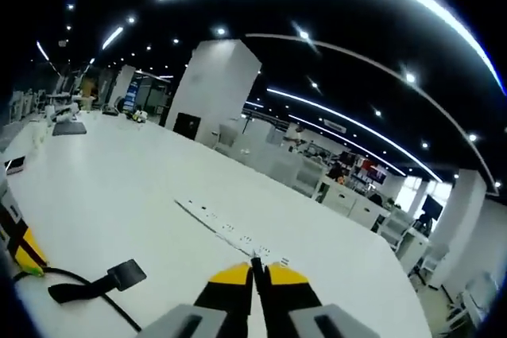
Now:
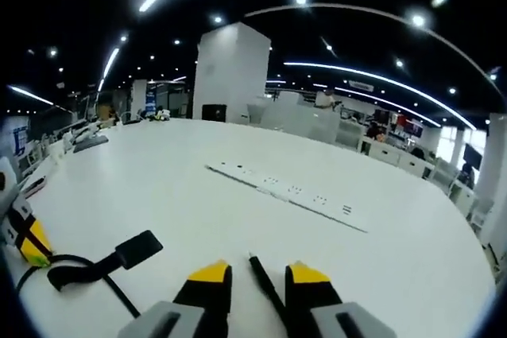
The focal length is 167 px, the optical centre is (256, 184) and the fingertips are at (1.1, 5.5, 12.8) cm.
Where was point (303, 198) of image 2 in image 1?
[251, 248]
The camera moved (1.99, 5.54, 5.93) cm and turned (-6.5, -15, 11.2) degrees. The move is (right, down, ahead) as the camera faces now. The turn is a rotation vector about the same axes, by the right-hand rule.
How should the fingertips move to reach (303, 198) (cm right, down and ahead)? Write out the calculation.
Same point in image 1: (251, 248)
Lens distortion: too large to triangulate
Depth ≈ 24.1 cm
Right of the camera ≈ 7.1 cm
Down from the camera ≈ 2.1 cm
From the fingertips = (right, down, depth) - fingertips = (7.1, 2.1, 24.1) - (1.1, 5.5, 12.8) = (6.0, -3.4, 11.3) cm
Between the fingers? no
